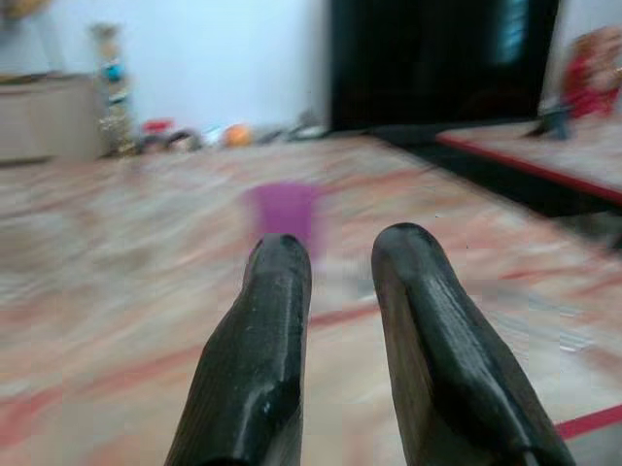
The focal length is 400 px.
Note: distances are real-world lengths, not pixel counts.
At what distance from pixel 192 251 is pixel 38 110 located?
754 millimetres

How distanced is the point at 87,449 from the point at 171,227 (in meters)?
0.33

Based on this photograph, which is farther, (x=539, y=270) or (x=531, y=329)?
(x=539, y=270)

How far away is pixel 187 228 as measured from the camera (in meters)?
0.52

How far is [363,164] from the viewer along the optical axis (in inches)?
32.47

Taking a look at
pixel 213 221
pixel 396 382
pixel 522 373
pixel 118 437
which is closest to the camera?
pixel 522 373

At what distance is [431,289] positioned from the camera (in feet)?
0.23

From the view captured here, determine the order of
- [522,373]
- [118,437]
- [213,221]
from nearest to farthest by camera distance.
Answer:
[522,373]
[118,437]
[213,221]

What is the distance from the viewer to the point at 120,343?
1.036 ft

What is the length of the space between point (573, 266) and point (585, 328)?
0.367 feet

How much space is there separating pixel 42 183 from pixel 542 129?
1137mm

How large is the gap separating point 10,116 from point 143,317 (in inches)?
33.66

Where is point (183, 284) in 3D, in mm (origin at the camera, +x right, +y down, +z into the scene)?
(-132, 52, 393)

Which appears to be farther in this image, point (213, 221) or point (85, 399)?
point (213, 221)

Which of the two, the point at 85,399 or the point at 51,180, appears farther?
the point at 51,180

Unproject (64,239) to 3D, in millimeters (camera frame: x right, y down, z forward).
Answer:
(-325, 8, 507)

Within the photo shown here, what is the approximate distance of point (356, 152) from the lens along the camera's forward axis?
2.958 feet

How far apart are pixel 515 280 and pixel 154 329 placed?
0.34 m

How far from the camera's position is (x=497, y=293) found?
0.36m

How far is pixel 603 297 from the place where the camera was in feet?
1.15

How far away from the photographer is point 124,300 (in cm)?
37.1

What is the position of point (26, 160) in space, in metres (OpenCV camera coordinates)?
(-0.701, -0.176, 0.950)

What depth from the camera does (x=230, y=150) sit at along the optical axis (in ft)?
3.15
